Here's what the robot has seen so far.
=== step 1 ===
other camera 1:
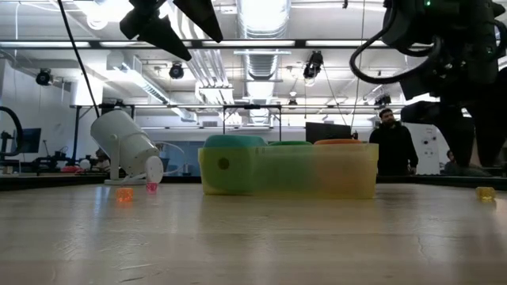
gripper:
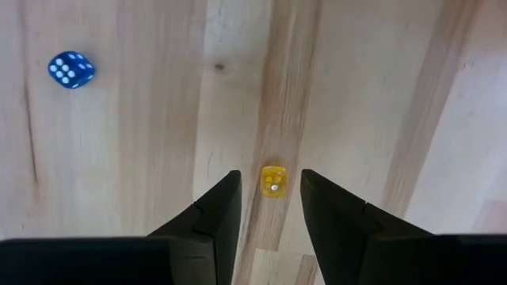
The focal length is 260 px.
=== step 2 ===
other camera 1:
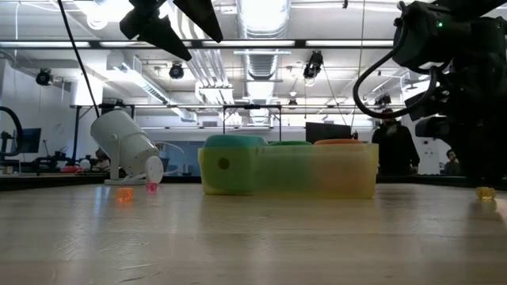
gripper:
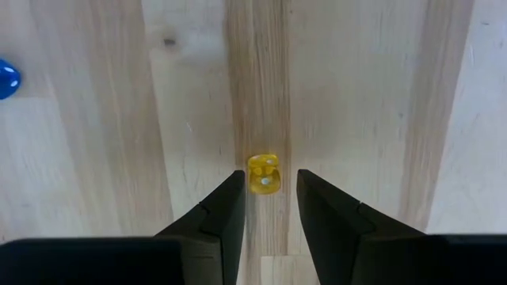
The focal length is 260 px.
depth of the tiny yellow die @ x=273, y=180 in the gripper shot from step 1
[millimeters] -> The tiny yellow die @ x=273, y=180 in the gripper shot from step 1 sits about 148 mm away.
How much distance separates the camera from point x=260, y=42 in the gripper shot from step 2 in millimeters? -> Close to 106 mm.
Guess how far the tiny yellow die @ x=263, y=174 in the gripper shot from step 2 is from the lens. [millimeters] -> Estimated at 118 mm.
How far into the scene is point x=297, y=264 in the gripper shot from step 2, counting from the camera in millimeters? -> It's about 139 mm away.
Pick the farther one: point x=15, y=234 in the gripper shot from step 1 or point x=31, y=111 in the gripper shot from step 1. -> Farther: point x=15, y=234 in the gripper shot from step 1
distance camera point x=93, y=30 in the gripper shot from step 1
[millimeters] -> Point x=93, y=30 in the gripper shot from step 1 sits about 129 mm away.
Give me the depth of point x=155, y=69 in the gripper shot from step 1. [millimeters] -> Roughly 135 mm from the viewpoint.
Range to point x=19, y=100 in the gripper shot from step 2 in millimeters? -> Its depth is about 112 mm.
